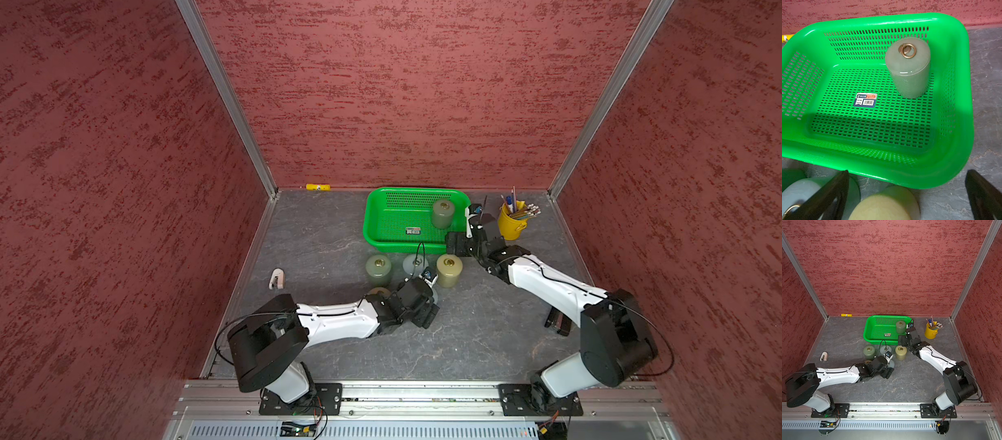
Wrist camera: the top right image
**Question:** To aim at the grey-green tea canister near (908, 70), must I shift up or down in what my camera sees?
**Answer:** up

**Question:** To aim at the yellow-olive canister near (883, 205), must I shift up or down in what my camera sees?
**Answer:** down

**Question:** can u tell if the yellow-olive canister near (883, 205) is left or right of gripper
**Answer:** left

